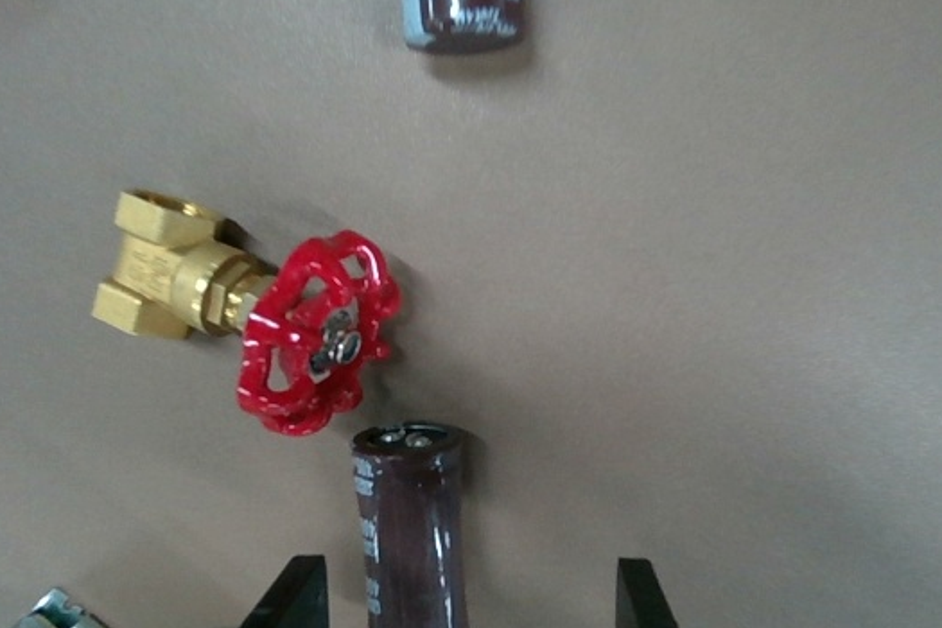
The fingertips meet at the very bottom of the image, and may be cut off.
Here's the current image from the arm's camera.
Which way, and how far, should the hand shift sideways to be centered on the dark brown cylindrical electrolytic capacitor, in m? Centering the tool tip on the dark brown cylindrical electrolytic capacitor calls for a sideways translation of 0.015 m to the left.
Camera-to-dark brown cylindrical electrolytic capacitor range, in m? Seen from the camera, the dark brown cylindrical electrolytic capacitor lies at a depth of 0.178 m.
